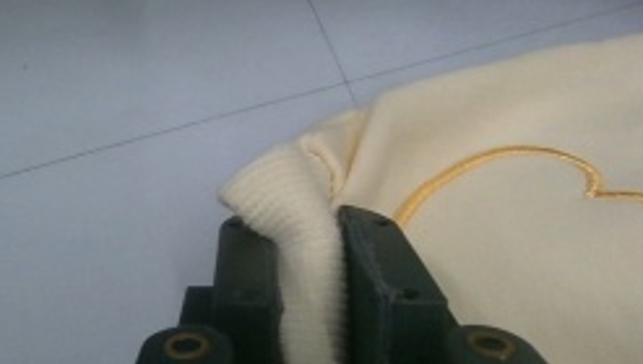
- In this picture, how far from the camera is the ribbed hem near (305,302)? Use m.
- 0.085 m.
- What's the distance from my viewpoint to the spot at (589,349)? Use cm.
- 9.1 cm.
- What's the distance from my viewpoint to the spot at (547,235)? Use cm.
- 9.9 cm.
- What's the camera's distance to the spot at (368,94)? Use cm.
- 15.5 cm.
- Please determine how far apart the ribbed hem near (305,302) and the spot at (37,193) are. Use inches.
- 3.5 in.
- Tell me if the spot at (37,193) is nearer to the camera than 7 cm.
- Nope.
